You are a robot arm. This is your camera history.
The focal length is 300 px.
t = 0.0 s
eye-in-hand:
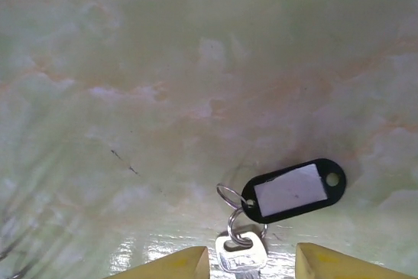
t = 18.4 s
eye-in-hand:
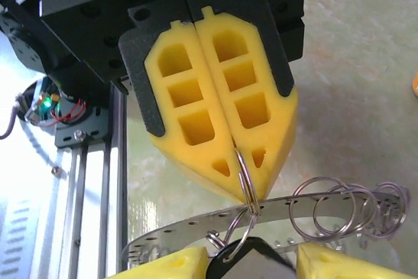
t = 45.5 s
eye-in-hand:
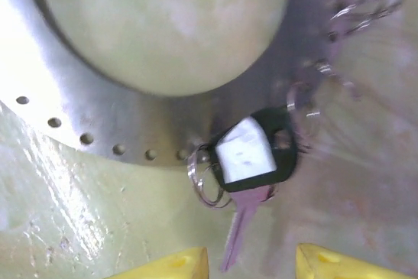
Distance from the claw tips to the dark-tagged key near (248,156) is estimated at 33 mm.
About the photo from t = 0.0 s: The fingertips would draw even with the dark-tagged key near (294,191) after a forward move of 44 mm.
